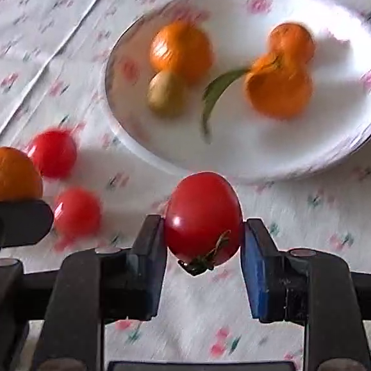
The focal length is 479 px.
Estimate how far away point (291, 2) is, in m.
0.347
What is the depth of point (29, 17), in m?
0.415
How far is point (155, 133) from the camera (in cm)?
28.5
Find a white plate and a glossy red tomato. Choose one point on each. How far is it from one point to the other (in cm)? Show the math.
White plate: at (350, 134), depth ~ 26.1 cm
Glossy red tomato: at (203, 227), depth ~ 13.5 cm
Offset in the image plane ~ 8.7 cm
Depth offset = 26.1 - 13.5 = 12.6 cm
Total distance = sqrt(offset in the image plane**2 + depth offset**2) = sqrt(8.7**2 + 12.6**2) = 15.3 cm
